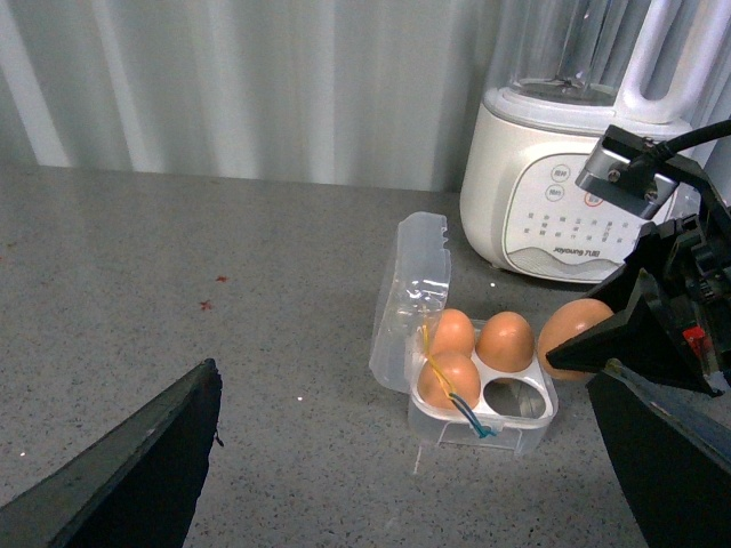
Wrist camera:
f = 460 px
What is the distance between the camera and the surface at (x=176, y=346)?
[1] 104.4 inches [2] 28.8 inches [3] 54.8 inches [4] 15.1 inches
4

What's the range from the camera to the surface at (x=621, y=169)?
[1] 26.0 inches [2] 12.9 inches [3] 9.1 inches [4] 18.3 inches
3

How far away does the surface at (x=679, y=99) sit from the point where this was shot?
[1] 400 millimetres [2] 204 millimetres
1

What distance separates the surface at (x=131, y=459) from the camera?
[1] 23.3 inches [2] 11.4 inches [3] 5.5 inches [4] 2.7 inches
4

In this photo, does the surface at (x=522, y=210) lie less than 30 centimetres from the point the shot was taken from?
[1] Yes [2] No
2

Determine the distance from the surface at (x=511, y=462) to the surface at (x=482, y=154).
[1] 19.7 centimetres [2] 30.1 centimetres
2

